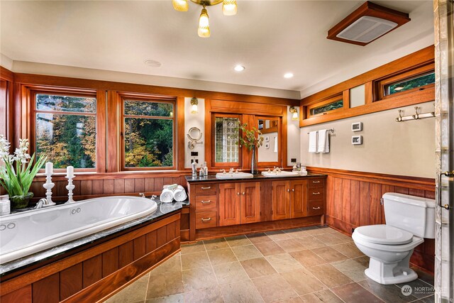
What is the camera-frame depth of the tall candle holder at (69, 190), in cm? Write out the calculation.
Edges: (69, 177), (71, 202)
Physical span across the view: about 33.9 cm
Span in the image = sqrt((71 - 69)^2 + (202 - 177)^2) = 25 px
Focal length: about 190 px
Distance = focal length * physical span / span in the image = 190 * 33.9 / 25 = 257.6 cm
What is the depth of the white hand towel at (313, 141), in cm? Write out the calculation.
Edges: (313, 131), (312, 152)
Physical span across the view: about 39.4 cm
Span in the image = sqrt((313 - 312)^2 + (152 - 131)^2) = 21 px
Distance = focal length * physical span / span in the image = 190 * 39.4 / 21 = 356.5 cm
